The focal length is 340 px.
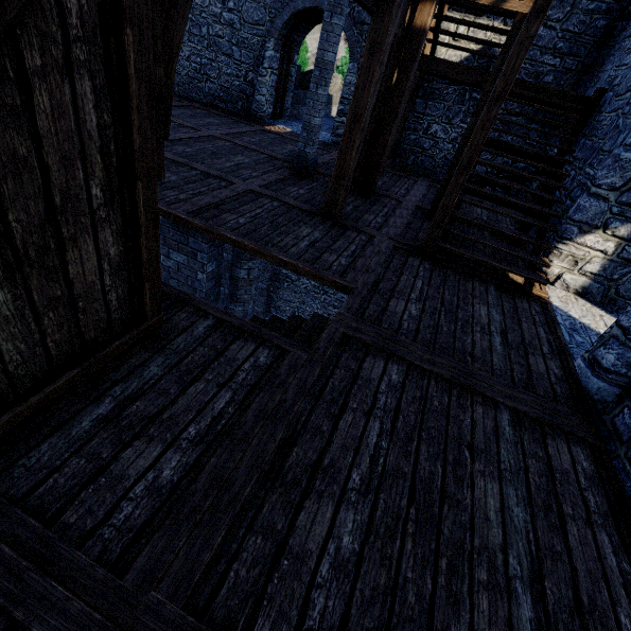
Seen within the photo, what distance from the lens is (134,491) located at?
2.07 meters

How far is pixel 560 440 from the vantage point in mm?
3298

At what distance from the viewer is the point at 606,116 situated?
6984 millimetres

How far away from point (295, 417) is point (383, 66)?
5271mm

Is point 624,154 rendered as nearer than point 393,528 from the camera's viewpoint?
No

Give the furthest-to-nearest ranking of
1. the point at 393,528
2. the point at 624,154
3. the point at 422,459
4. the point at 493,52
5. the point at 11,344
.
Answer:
the point at 493,52 > the point at 624,154 > the point at 422,459 > the point at 393,528 > the point at 11,344

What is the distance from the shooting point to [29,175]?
63.5 inches

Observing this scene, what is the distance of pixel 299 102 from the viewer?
15782mm

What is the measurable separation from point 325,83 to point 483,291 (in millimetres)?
5615

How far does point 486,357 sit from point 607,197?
3.69 metres

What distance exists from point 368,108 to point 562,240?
13.0 feet

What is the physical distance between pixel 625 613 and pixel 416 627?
1458 millimetres

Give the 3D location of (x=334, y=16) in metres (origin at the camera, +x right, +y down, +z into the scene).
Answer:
(0.38, -5.98, 6.72)

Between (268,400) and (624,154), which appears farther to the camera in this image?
(624,154)

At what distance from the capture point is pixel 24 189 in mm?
1621

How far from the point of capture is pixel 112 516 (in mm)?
1942

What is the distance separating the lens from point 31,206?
1680mm

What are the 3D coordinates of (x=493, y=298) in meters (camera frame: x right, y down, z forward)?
(2.81, -0.27, 5.42)

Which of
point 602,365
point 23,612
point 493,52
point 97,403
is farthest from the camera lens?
point 493,52

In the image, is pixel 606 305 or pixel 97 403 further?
pixel 606 305

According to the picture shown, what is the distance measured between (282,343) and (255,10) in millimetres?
13515

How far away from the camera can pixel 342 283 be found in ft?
15.2

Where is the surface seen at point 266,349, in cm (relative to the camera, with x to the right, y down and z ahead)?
(-48, 33, 332)
